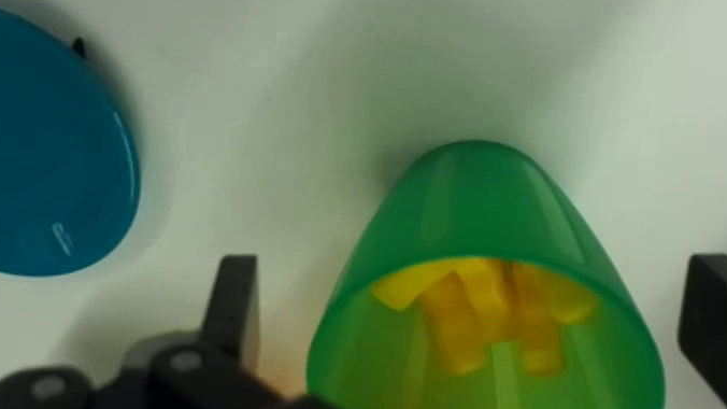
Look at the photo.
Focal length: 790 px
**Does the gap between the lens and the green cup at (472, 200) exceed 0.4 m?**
no

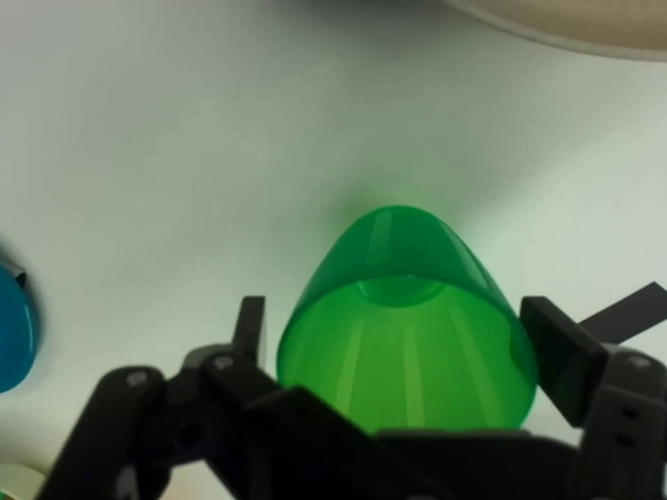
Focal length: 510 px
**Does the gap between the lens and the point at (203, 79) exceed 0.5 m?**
no

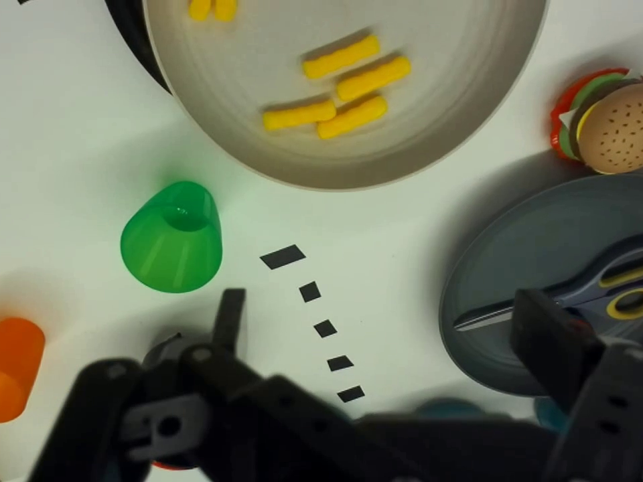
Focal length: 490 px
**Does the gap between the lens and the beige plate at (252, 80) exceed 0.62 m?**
no

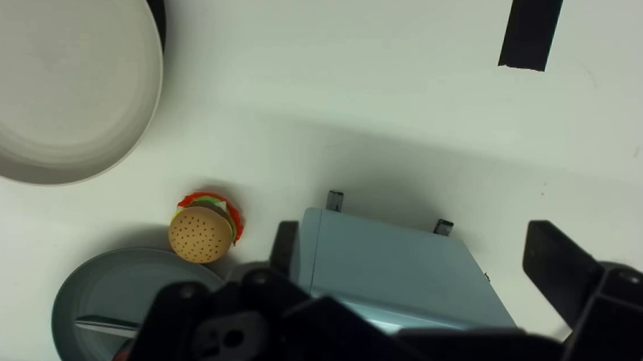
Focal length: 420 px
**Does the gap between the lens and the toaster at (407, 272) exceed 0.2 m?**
yes

